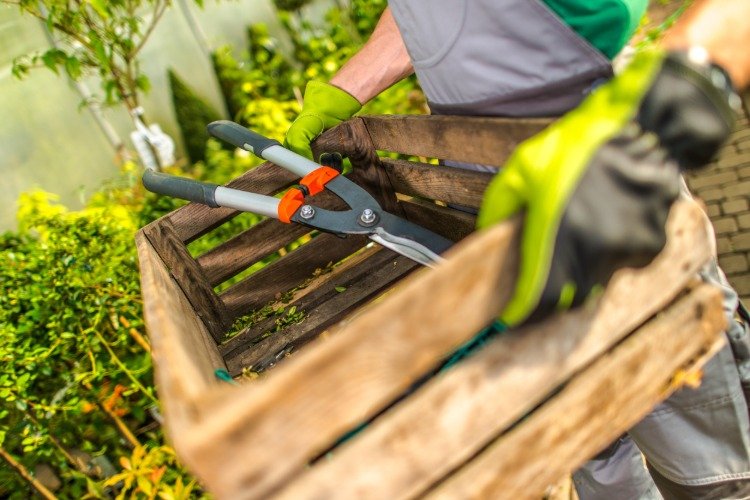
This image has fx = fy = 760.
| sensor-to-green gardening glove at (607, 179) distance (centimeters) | 57 |
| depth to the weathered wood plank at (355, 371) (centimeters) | 57 |
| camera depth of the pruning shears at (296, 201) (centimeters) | 96 |
